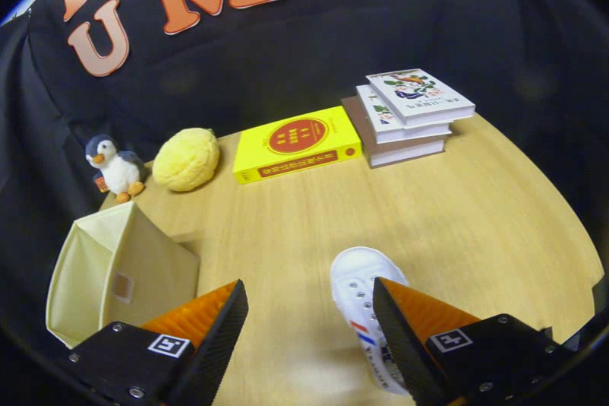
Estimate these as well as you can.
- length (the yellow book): 26.1 centimeters
